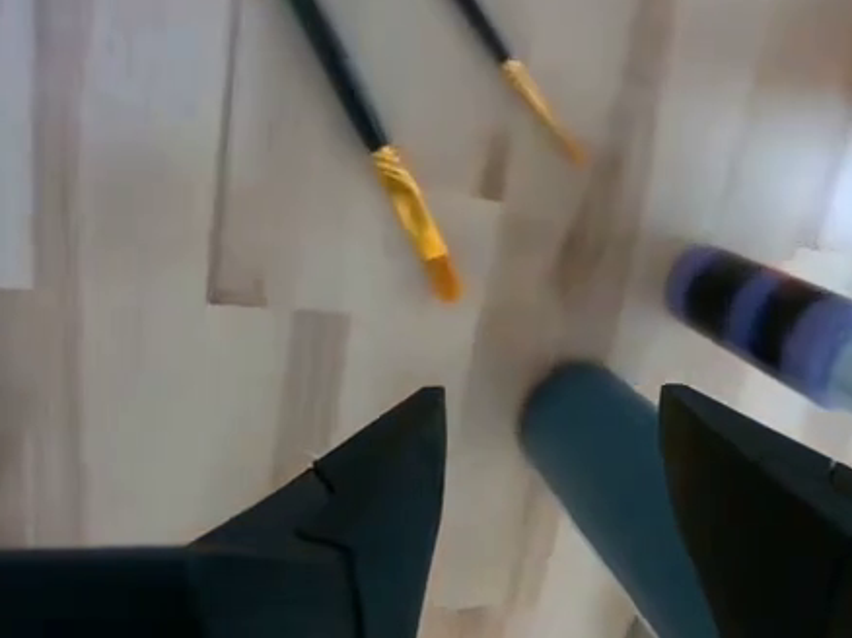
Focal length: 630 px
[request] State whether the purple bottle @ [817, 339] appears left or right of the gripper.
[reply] right
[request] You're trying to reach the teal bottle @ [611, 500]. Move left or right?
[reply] right
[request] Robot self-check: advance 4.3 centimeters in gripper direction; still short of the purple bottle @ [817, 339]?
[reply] yes
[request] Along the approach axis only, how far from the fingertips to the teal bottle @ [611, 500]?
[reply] about 6.1 centimeters
